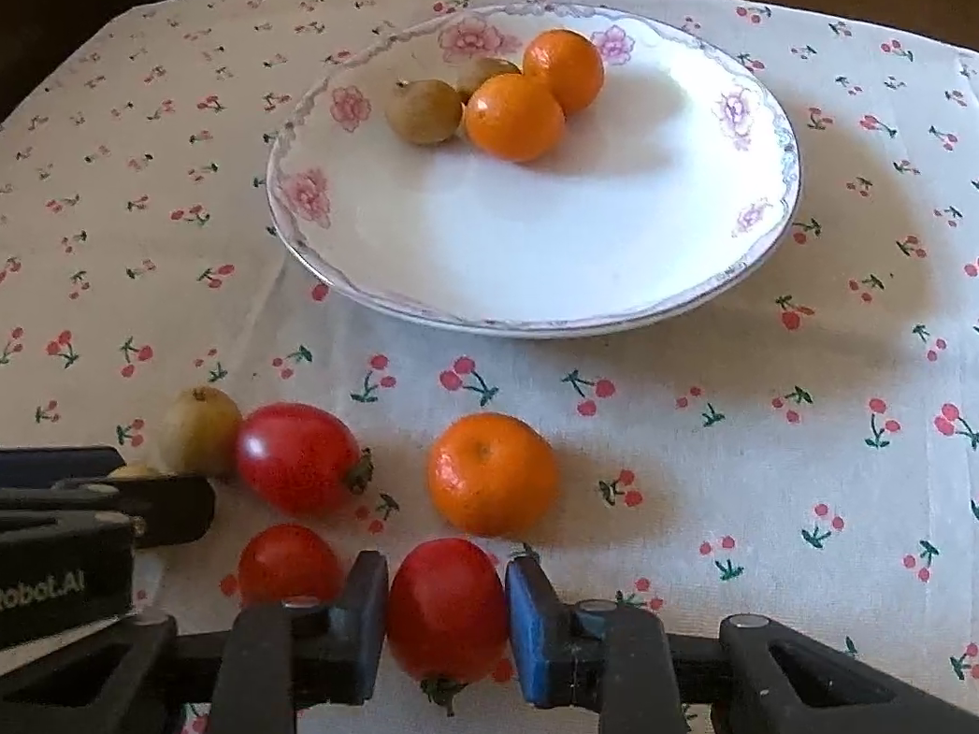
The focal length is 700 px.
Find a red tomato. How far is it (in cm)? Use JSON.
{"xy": [448, 611], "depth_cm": 12.4}
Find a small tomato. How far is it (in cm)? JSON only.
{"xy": [289, 565], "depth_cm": 17.0}
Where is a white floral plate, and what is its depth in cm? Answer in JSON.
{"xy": [530, 266], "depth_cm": 22.8}
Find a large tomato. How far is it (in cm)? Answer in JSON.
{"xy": [298, 459], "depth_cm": 18.3}
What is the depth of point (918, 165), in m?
0.235
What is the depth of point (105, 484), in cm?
15.6
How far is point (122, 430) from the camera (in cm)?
22.3
